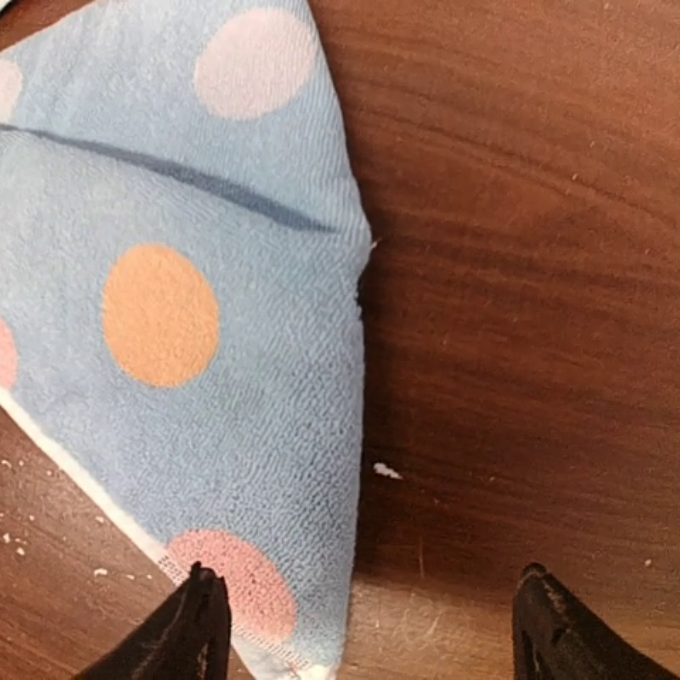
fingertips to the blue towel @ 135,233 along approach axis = 7.4 centimeters
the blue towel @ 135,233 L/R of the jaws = left
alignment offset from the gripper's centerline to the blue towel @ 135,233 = left 7.2 centimeters, up 6.2 centimeters
